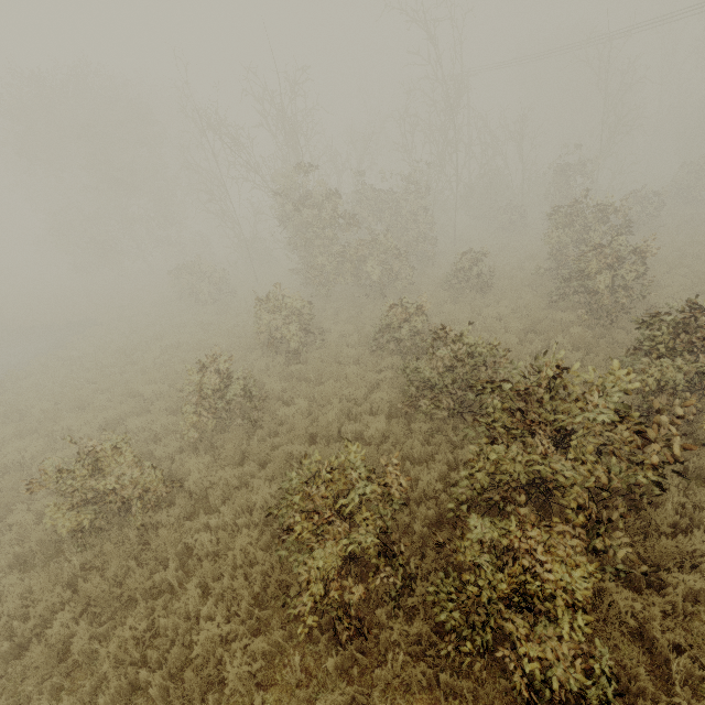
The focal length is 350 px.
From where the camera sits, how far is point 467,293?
50.6 feet

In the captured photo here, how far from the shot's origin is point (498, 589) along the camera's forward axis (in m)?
3.57

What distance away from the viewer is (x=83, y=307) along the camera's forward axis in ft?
79.5

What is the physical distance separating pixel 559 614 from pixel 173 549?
19.9ft

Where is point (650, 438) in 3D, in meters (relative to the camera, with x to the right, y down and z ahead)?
(3.40, 0.99, 4.02)

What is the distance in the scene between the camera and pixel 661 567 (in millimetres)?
5121

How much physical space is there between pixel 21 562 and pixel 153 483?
9.92ft

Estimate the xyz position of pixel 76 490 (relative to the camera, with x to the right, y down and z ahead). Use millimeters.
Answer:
(-4960, 2485, 6336)

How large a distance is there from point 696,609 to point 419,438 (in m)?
4.83

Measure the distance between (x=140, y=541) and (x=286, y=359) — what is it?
6.65 meters

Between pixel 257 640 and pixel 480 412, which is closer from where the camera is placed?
pixel 257 640

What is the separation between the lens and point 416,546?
5848 mm

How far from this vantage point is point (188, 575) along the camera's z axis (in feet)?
20.4

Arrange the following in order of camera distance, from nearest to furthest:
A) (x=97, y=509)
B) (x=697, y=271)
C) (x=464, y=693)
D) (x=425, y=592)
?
(x=464, y=693) → (x=425, y=592) → (x=97, y=509) → (x=697, y=271)

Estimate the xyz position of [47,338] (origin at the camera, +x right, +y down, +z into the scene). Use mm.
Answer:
(-17524, -792, 20281)

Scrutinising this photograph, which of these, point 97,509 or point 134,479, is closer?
point 97,509

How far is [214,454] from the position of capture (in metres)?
8.90

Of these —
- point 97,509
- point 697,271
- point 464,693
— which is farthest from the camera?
point 697,271

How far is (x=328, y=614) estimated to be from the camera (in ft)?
17.6

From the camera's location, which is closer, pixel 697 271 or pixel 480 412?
pixel 480 412

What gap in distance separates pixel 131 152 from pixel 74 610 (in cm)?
2891

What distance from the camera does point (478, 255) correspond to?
50.1 feet

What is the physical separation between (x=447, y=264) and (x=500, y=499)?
1700 cm
